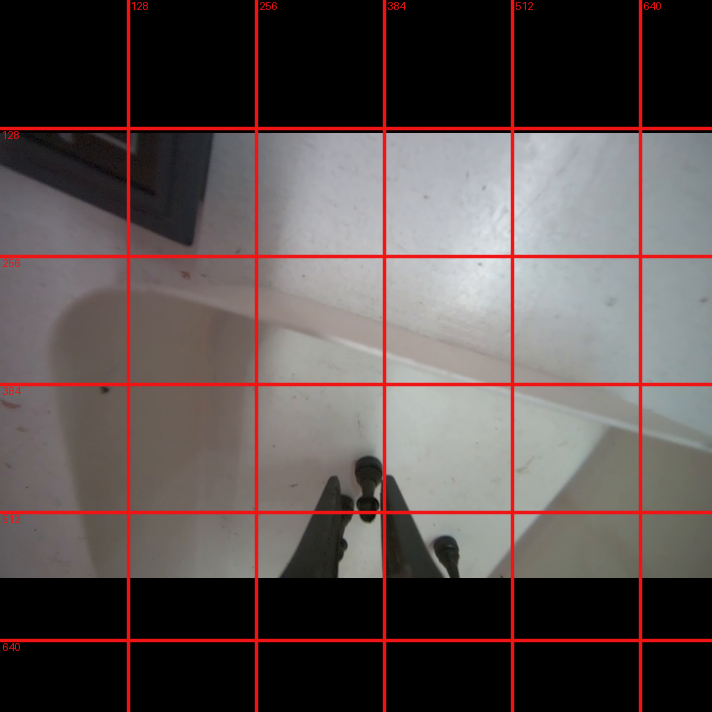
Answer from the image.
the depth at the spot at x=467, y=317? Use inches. 3.4 inches
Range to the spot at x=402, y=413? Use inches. 3.9 inches
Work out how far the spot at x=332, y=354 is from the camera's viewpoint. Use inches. 3.6 inches
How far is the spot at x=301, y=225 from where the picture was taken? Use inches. 3.0 inches
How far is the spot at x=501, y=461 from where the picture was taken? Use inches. 4.2 inches
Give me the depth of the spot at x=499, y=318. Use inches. 3.4 inches
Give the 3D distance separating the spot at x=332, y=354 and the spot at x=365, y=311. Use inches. 0.7 inches
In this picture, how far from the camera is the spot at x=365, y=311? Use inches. 3.4 inches
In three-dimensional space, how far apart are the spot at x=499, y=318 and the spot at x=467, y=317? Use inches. 0.4 inches
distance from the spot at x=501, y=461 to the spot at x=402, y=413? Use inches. 1.9 inches
